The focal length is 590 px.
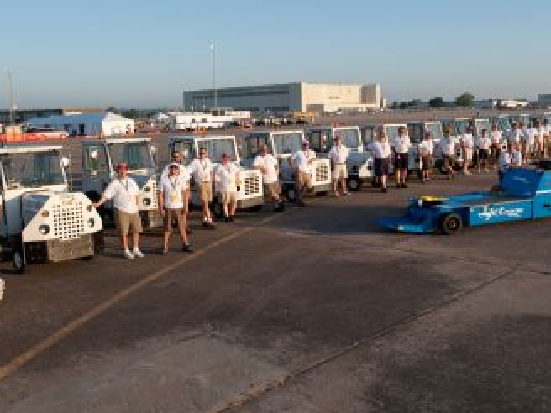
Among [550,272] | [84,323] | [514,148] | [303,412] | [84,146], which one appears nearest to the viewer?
[303,412]

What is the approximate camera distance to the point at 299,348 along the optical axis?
6.16m

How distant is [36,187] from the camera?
1038 cm

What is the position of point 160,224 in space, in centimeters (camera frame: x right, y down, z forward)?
(-246, 37, 1279)

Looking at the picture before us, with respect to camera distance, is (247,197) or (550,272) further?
(247,197)

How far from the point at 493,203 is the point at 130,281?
7041 millimetres

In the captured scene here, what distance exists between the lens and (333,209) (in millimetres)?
14571

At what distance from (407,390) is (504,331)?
183 cm

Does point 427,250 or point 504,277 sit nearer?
point 504,277

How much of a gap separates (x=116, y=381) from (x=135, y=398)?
1.38ft

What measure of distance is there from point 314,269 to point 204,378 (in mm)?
3837

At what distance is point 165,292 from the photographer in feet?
27.0

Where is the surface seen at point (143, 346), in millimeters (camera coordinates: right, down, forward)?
(-1392, 1481, 6368)

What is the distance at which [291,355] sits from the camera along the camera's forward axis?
6.01 metres

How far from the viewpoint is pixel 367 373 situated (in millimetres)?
5539

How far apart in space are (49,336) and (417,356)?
159 inches

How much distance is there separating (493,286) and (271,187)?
7476 mm

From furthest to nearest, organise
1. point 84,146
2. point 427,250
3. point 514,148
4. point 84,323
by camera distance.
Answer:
point 514,148 → point 84,146 → point 427,250 → point 84,323

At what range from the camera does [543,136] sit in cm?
2496

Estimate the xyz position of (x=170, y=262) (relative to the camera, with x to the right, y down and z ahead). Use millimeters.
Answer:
(-1737, 928, 9919)

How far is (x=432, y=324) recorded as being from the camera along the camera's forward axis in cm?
665

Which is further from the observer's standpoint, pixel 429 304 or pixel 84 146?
pixel 84 146

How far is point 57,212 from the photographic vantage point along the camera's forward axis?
9384 millimetres
